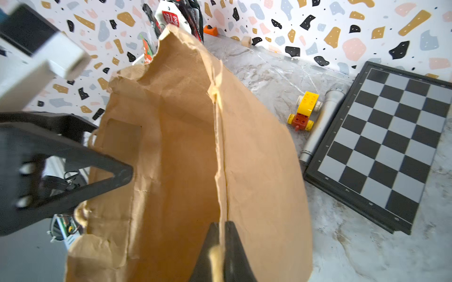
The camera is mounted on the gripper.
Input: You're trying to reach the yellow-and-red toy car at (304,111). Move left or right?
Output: right
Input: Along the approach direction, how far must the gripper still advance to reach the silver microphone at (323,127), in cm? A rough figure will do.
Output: 30 centimetres
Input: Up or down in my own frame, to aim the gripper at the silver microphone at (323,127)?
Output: down
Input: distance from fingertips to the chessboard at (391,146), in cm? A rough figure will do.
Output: 42 centimetres
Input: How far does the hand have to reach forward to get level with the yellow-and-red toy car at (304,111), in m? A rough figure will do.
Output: 0.32 metres
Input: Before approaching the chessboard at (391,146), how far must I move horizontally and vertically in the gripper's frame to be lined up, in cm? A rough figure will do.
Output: right 35 centimetres; down 7 centimetres
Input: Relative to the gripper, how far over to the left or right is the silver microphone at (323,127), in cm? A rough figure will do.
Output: right 24 centimetres
